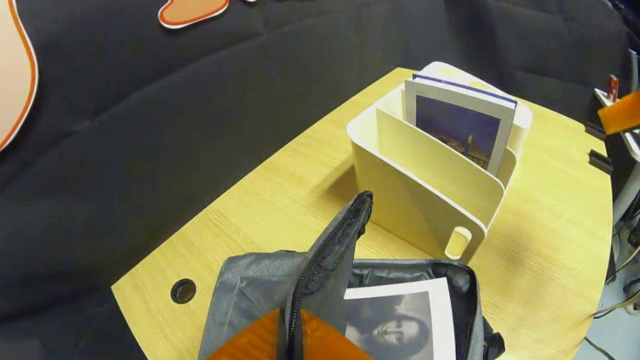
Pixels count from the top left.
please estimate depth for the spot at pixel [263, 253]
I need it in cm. approx. 45.0cm
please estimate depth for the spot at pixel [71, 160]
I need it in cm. approx. 27.5cm
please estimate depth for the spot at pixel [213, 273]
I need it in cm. approx. 46.7cm
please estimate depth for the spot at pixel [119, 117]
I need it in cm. approx. 31.5cm
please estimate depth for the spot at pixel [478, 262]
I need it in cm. approx. 38.3cm
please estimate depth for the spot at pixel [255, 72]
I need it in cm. approx. 49.1cm
